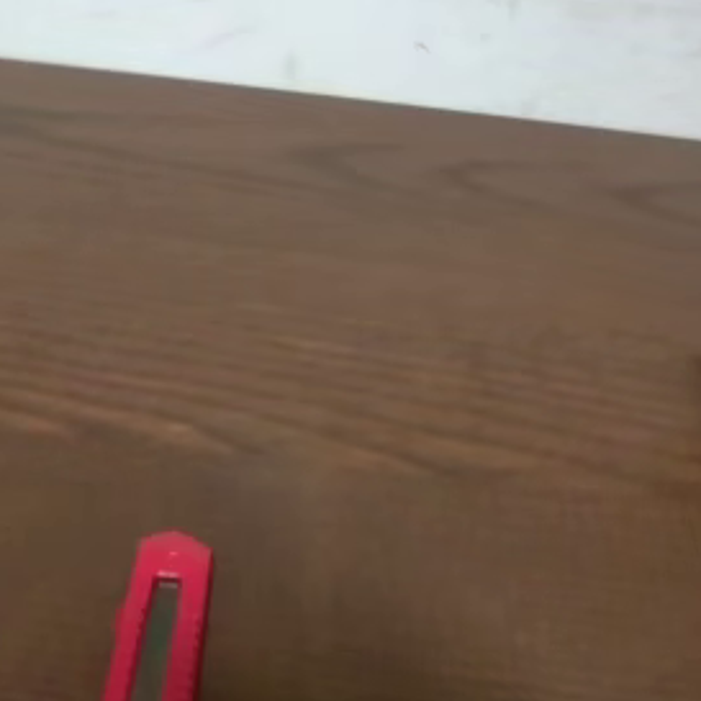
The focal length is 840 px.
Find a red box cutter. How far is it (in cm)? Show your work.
Position in the image: (147, 699)
Endpoints: (115, 638), (202, 653)
Apparent size = sqrt((202 - 115)^2 + (653 - 638)^2) = 88 px
Real size: about 2.6 cm
Depth = focal length * real size / apparent size = 840 * 2.6 / 88 = 24.8 cm
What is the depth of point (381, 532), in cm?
29.1
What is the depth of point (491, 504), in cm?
30.6
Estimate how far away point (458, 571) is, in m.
0.281
